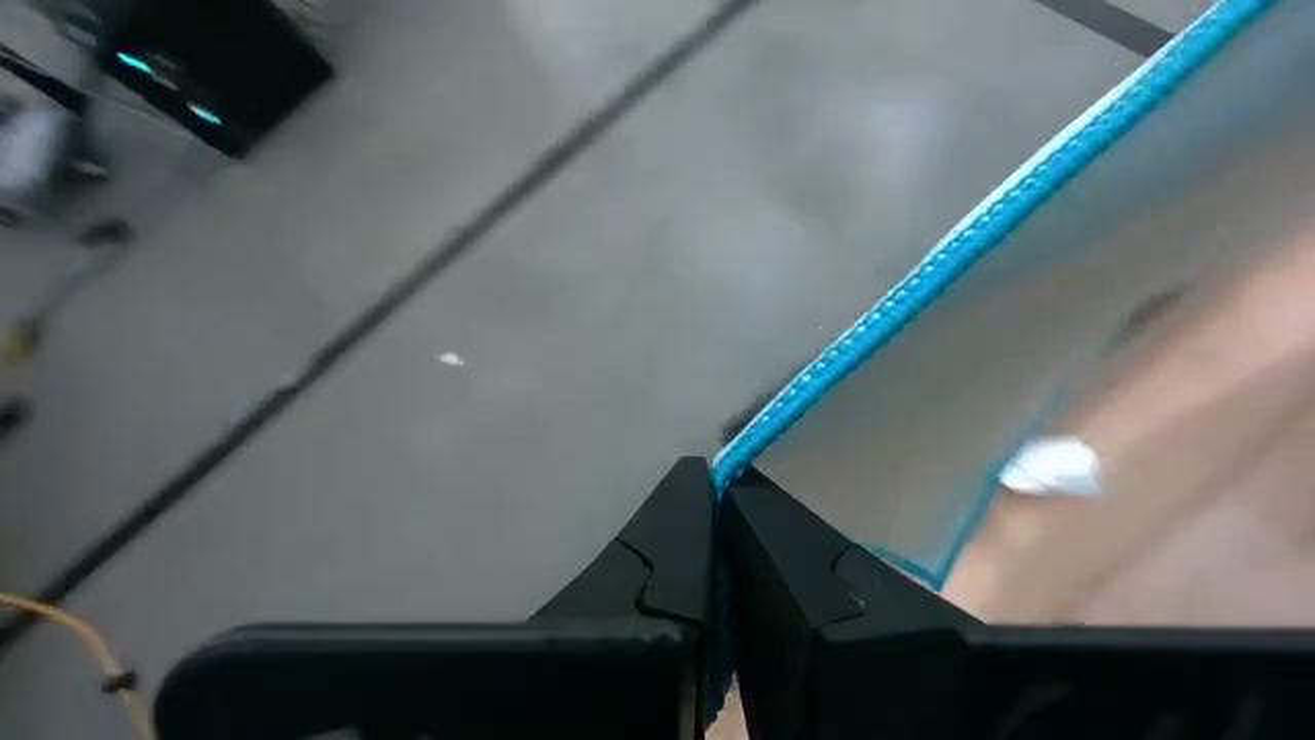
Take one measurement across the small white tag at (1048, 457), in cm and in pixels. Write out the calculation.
True span ≈ 3.5 cm
Edges: (1048, 436), (1048, 494)
Span in the image = 494 − 436 = 58 px
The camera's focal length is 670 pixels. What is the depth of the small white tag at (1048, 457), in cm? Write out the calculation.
Distance from the camera = focal length × true span ÷ span in the image = 670 × 3.5 ÷ 58 = 40.4 cm
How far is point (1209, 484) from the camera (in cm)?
37.2
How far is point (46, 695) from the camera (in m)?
0.597
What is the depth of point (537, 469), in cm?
51.7
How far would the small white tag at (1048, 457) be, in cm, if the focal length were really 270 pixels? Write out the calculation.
Distance from the camera = focal length × true span ÷ span in the image = 270 × 3.5 ÷ 58 = 16.3 cm
